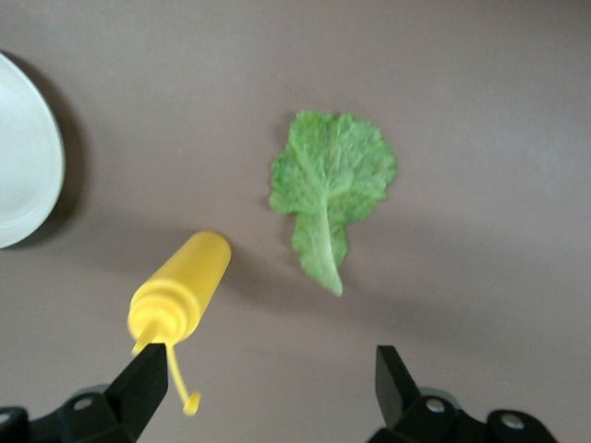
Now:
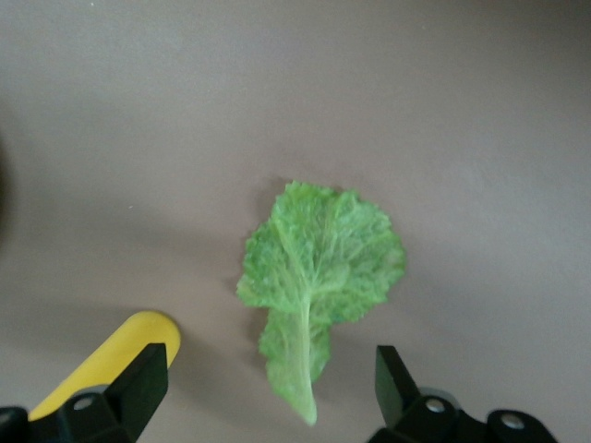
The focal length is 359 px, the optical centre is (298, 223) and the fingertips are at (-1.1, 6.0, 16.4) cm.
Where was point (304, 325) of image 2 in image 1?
[324, 222]
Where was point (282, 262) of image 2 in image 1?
[301, 178]
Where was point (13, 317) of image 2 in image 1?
[103, 248]
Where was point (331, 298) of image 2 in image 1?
[343, 202]
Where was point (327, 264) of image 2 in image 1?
[336, 173]
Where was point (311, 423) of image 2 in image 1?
[338, 294]
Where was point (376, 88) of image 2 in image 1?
[357, 28]
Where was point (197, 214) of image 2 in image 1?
[230, 149]
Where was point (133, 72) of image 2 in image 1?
[167, 43]
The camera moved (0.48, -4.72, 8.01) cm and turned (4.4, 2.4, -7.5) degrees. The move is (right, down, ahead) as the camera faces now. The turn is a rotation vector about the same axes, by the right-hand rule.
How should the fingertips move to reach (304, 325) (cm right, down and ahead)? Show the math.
Match in image 1: (324, 222)
Lens distortion: small
Corrected for the turn = (324, 222) rotated by (-4.4, -2.4, 7.5) degrees = (307, 252)
Parallax in y = 252 − 325 = -73 px
Pixels from centre = 252 − 223 = 29 px
Depth = (focal length × move down − pixels from centre × move ahead) / parallax = (359 × (-4.72) − 29 × 8.01) / (-73) = (-1694.48 − 232.29) / (-73) = -1926.77 / (-73) = 26.4 cm
Right of the camera = (x − centre x) × depth / focal length = (304 − 298) × 26.4 / 359 = 0.4 cm
Down from the camera = (y − centre y) × depth / focal length = (325 − 223) × 26.4 / 359 = 7.5 cm
Offset = (right, down, depth) − fingertips = (0.4, 7.5, 26.4) − (-1.1, 6.0, 16.4) = (1.5, 1.5, 10.0) cm
Between the fingers? no
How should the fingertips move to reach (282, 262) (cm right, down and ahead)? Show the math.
Match in image 1: (301, 178)
Lens distortion: small
Corrected for the turn = (301, 178) rotated by (-4.4, -2.4, 7.5) degrees = (290, 205)
Parallax in y = 205 − 262 = -57 px
Pixels from centre = 205 − 223 = -18 px
Depth = (focal length × move down − pixels from centre × move ahead) / parallax = (359 × (-4.72) − (-18) × 8.01) / (-57) = (-1694.48 − (-144.18)) / (-57) = -1550.3 / (-57) = 27.2 cm
Right of the camera = (x − centre x) × depth / focal length = (282 − 298) × 27.2 / 359 = -1.2 cm
Down from the camera = (y − centre y) × depth / focal length = (262 − 223) × 27.2 / 359 = 3.0 cm
Offset = (right, down, depth) − fingertips = (-1.2, 3.0, 27.2) − (-1.1, 6.0, 16.4) = (-0.1, -3.0, 10.8) cm
Between the fingers? no
